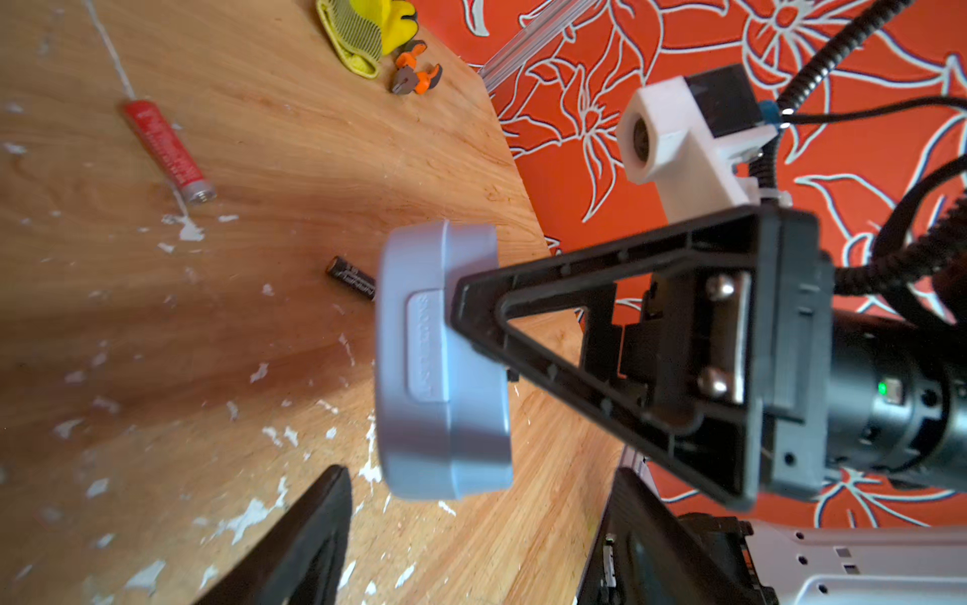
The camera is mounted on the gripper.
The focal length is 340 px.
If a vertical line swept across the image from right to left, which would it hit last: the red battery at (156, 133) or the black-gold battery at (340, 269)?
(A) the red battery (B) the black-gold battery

(A)

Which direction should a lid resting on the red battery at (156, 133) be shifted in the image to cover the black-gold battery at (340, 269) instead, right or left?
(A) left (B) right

(B)

